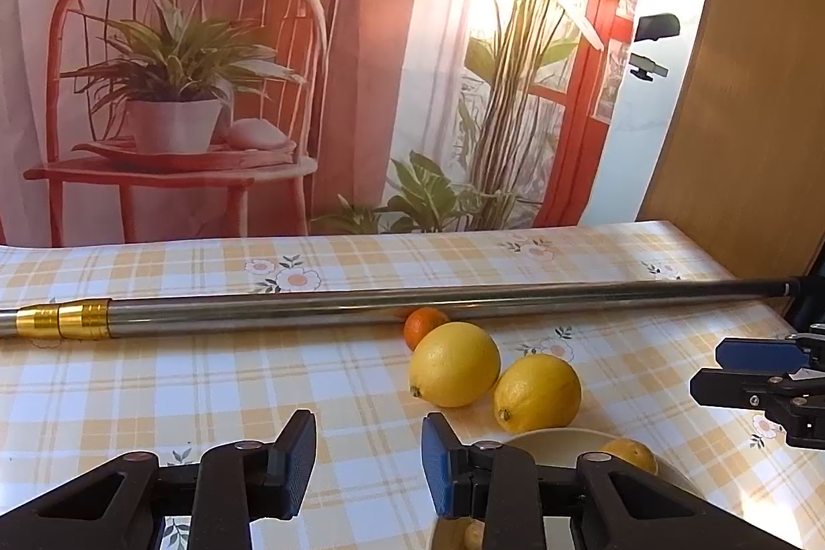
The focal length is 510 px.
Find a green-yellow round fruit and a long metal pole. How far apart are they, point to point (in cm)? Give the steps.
Green-yellow round fruit: pixel (455, 366), depth ≈ 31.1 cm
Long metal pole: pixel (190, 314), depth ≈ 34.8 cm
Difference in the image plane ≈ 18.5 cm
Depth difference = 34.8 − 31.1 = 3.7 cm
Total distance = √(difference in the image plane² + depth difference²) = √(18.5² + 3.7²) = 18.9 cm
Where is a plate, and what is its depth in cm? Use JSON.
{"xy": [559, 448], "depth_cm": 29.2}
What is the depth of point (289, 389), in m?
0.334
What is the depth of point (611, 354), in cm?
40.4
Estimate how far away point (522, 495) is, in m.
0.082
